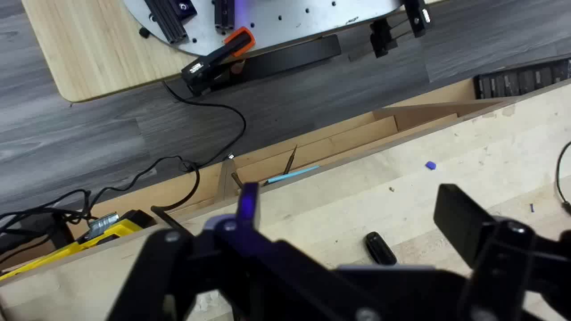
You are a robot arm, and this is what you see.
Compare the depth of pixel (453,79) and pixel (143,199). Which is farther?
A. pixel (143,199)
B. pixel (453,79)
B
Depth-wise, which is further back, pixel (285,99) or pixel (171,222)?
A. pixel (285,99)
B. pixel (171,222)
A
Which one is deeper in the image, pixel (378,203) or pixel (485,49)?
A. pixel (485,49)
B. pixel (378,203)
A
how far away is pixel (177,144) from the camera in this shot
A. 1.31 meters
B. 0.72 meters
A
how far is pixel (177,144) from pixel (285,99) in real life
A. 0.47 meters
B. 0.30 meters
A
